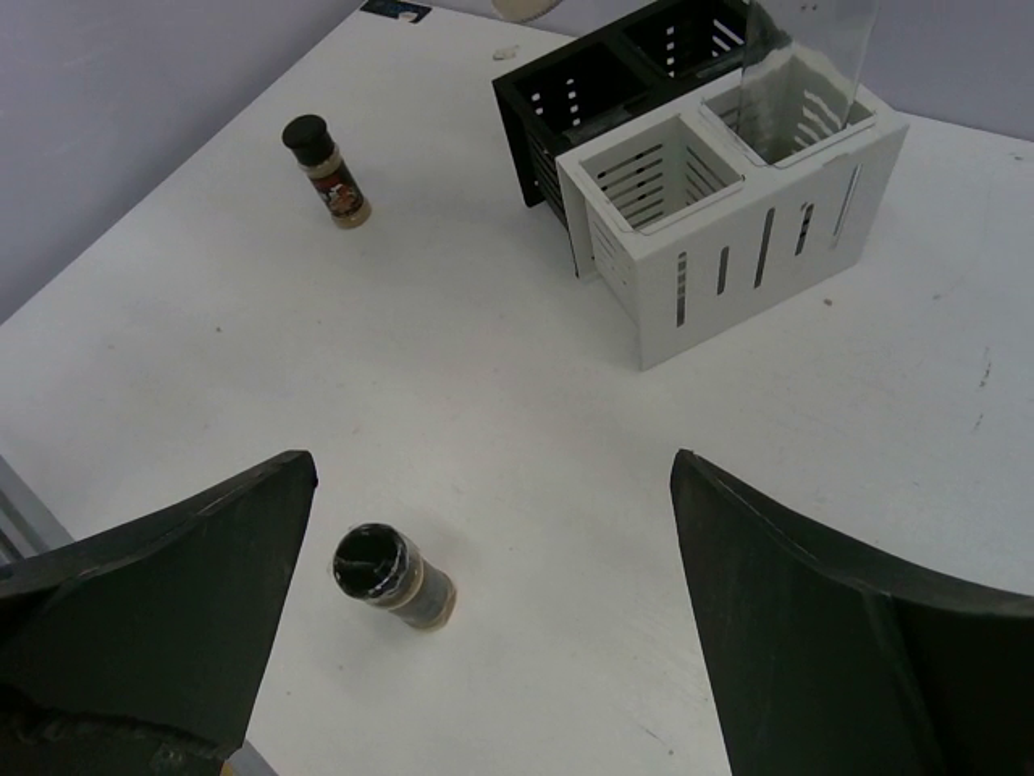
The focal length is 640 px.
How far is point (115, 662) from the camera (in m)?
0.078
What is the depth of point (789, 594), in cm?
8.8
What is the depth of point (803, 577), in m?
0.083
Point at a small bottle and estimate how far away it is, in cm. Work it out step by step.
Position in the image: (307, 136)
Edge pixels: (296, 120), (362, 221)
Size in pixels = √((362 - 296)² + (221 - 120)²) = 121 px
True size ≈ 10.7 cm
Distance = focal length × true size / size in pixels = 640 × 10.7 / 121 = 56.6 cm
